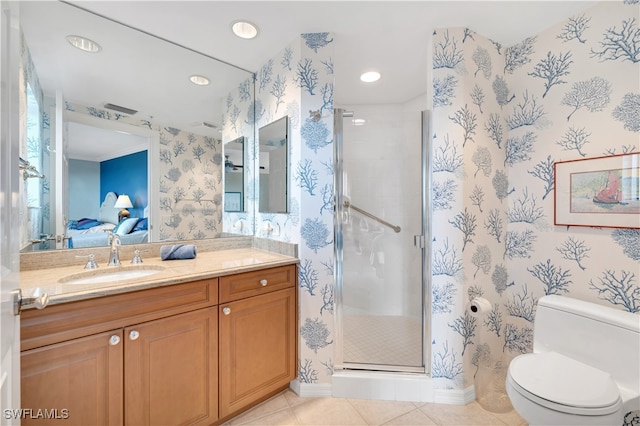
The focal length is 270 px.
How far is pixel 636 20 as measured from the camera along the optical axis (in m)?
1.36

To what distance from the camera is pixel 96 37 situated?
156 cm

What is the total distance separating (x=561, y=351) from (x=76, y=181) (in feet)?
9.13

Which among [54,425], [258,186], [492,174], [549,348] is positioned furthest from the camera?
[258,186]

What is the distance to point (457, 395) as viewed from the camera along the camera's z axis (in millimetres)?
1653

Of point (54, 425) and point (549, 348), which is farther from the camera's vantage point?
point (549, 348)

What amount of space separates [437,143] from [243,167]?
1412mm

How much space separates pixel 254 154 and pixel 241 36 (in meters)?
0.77

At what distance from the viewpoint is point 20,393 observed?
35.4 inches

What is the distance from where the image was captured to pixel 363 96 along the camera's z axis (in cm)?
248

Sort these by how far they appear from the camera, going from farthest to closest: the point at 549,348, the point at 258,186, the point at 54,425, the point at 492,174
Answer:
the point at 258,186 > the point at 492,174 > the point at 549,348 > the point at 54,425

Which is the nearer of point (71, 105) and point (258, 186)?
point (71, 105)

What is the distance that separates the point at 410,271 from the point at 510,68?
5.19ft

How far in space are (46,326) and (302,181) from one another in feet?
4.30

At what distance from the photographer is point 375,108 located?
2299 millimetres

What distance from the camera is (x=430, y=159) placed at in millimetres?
1707

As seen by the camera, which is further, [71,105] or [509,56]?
[509,56]

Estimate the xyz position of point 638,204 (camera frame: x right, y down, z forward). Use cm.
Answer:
(159, -4, 135)

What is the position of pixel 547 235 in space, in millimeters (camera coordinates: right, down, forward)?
(1418, 140, 1688)

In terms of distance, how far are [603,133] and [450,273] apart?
110 cm

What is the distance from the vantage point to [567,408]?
1074 millimetres

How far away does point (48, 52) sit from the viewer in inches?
56.5

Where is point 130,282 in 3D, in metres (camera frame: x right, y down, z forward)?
(-0.81, 0.30, 1.16)
